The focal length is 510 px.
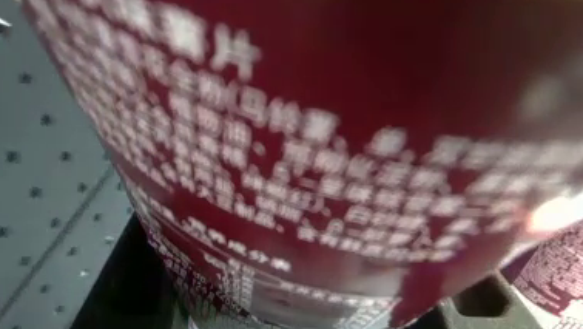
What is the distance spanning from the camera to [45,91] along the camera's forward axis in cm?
21.6

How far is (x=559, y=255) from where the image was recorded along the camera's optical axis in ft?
0.726

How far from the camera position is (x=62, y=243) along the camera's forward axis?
247 millimetres

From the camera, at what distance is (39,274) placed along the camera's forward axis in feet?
0.771

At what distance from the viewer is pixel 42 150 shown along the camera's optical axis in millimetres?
221

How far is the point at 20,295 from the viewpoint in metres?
0.225

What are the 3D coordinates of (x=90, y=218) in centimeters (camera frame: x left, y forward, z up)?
(11.0, 26.5, -2.9)

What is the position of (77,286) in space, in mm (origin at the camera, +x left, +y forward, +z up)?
(117, 264, -67)

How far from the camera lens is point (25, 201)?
21.8cm

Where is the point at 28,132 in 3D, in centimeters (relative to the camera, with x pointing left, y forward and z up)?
(11.5, 21.1, 1.4)

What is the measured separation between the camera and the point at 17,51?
195 millimetres

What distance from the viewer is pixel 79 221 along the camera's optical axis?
256 millimetres
